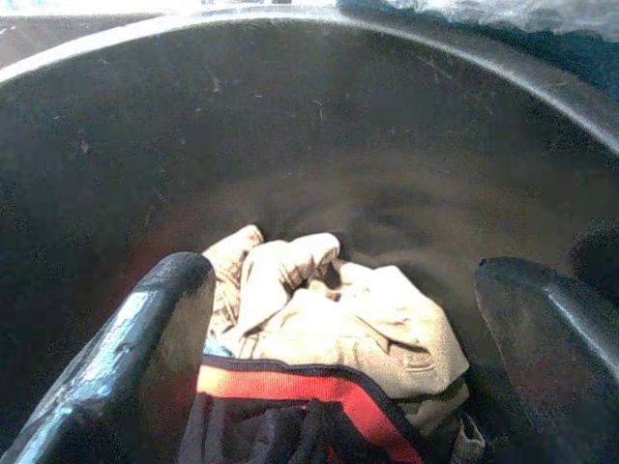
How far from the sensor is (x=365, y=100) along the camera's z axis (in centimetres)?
16.6

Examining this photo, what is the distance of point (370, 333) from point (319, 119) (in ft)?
0.404

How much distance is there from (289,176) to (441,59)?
11.9cm

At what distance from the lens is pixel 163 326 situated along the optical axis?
6.8 cm

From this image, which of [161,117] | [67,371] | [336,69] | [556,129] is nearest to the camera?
[67,371]

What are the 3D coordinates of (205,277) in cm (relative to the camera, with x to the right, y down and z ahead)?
(-2.5, 1.1, 9.3)

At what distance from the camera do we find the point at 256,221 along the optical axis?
0.265 m

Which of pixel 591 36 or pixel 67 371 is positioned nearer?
pixel 67 371

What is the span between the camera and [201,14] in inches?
6.84

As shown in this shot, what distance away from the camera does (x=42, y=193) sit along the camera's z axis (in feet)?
0.696

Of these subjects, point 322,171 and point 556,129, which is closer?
point 556,129

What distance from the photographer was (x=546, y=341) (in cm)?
7.5

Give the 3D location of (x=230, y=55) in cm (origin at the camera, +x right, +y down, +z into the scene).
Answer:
(-3.7, -7.8, 17.5)

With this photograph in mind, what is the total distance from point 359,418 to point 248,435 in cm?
5.9

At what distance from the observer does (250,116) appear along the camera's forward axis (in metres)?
0.200

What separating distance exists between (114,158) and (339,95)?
0.424ft

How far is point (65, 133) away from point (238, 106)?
90mm

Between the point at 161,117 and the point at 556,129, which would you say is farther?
the point at 161,117

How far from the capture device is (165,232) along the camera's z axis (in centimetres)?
25.7

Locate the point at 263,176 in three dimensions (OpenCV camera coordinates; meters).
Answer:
(-0.030, -0.033, 0.233)

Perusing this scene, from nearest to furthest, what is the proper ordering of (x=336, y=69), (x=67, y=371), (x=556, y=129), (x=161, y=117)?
(x=67, y=371) < (x=556, y=129) < (x=336, y=69) < (x=161, y=117)

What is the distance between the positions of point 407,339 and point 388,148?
4.19 inches

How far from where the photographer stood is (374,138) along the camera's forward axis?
0.184 m
